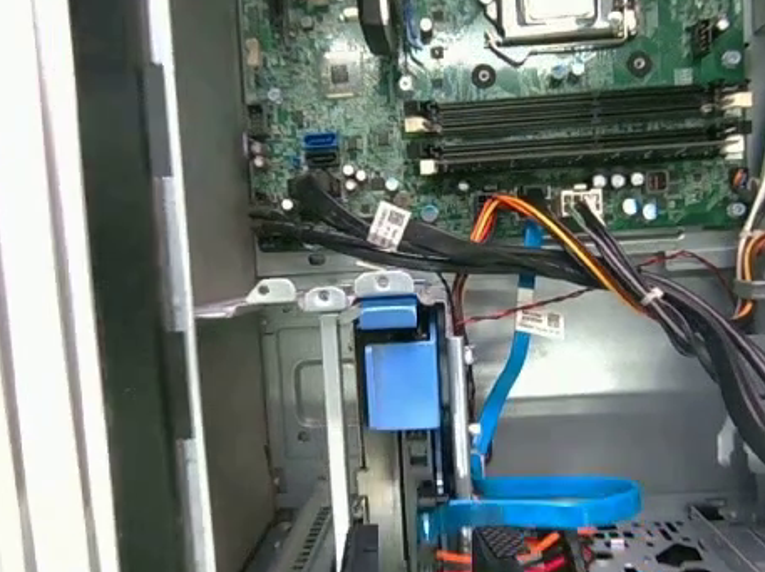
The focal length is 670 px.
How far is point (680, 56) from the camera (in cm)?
32.0
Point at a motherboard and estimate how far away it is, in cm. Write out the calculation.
Location: (454, 49)
Edges: (243, 62), (745, 62)
Size in pixels = 745 − 243 = 502 px
Actual size ≈ 24.6 cm
Depth = focal length × actual size ÷ size in pixels = 670 × 24.6 ÷ 502 = 32.8 cm
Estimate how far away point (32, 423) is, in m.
0.381
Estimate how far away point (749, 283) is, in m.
0.299
